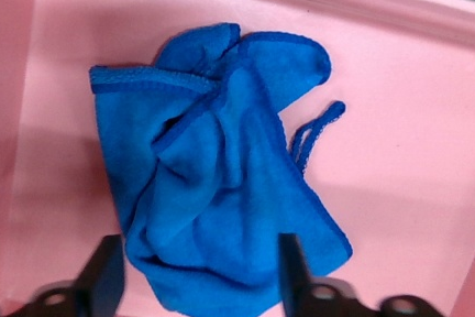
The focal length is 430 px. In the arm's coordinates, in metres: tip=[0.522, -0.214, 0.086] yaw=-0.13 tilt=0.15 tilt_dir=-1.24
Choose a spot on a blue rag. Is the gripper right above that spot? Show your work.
Blue rag: at (205, 174)
Spot straight below the gripper: (197, 189)
Gap right in the picture ≈ 0.004 m
Gap up in the picture ≈ 0.008 m
Picture right, in the arm's axes = (cos(yaw), sin(yaw)) = (cos(-0.13), sin(-0.13)) = (0.992, -0.130)
Picture up, in the arm's axes = (-sin(yaw), cos(yaw)) = (0.130, 0.992)
Move = gap right × picture right + gap up × picture up = 0.004 × (0.992, -0.130) + 0.008 × (0.130, 0.992) = (0.005, 0.007) m
New position = tip + move = (0.522, -0.214) + (0.005, 0.007) = (0.527, -0.207) m
Length of the move = √(0.005² + 0.007²) = 0.009 m
Lined up (within 0.02 m)? 0.009 < 0.02, so yes
